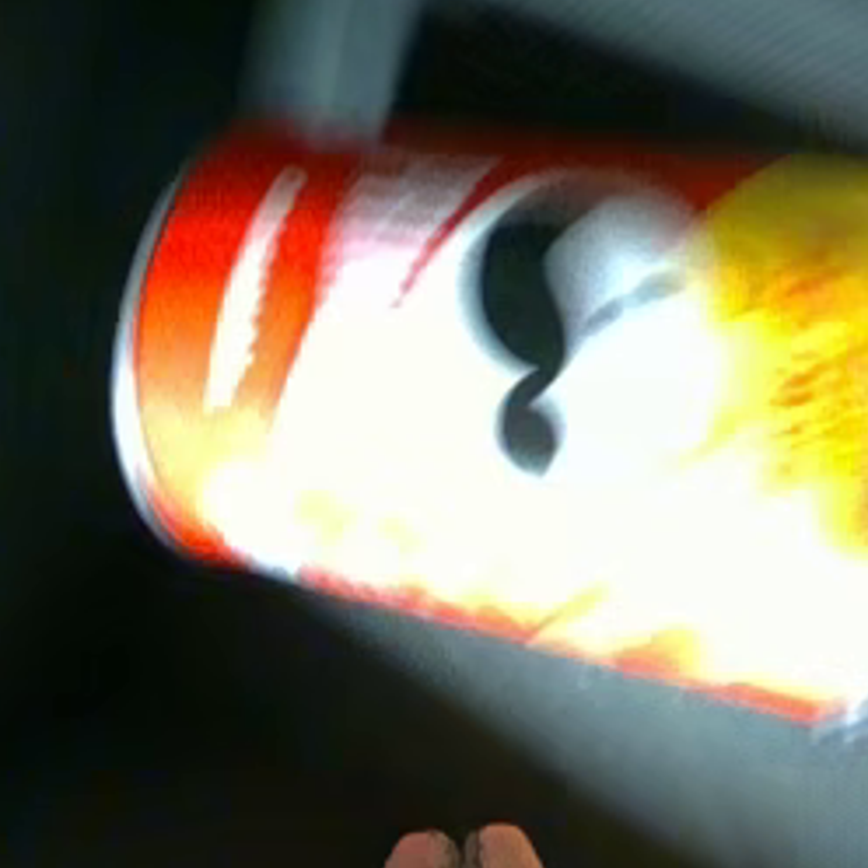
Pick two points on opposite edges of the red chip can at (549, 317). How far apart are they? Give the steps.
Actual size ~ 6.0 cm
Endpoints: (495, 630), (580, 144)
Apparent size = sqrt((580 - 495)**2 + (630 - 144)**2) = 493 px
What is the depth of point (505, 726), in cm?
23.2
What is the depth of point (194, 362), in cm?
14.3
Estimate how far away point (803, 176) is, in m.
0.126
